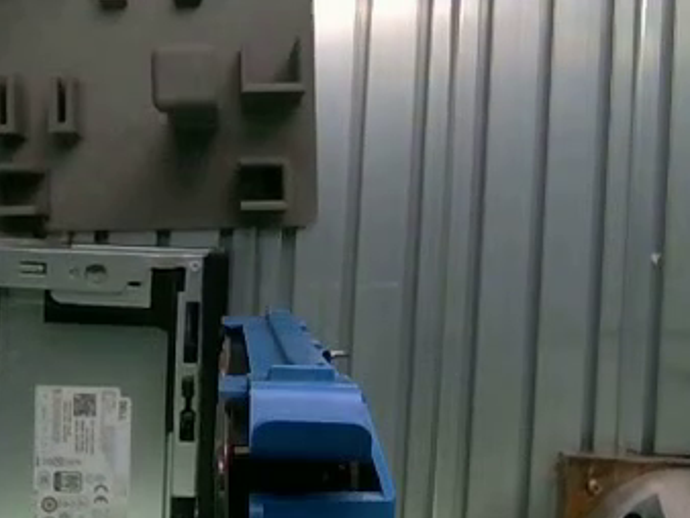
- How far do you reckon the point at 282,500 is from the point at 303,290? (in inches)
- roughly 16.0in
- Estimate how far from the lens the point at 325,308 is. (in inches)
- roughly 20.5in
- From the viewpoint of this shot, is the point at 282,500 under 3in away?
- no
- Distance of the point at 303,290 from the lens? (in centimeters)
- roughly 51.8cm
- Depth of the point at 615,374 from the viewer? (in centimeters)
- roughly 54.8cm
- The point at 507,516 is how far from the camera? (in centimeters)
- roughly 54.0cm
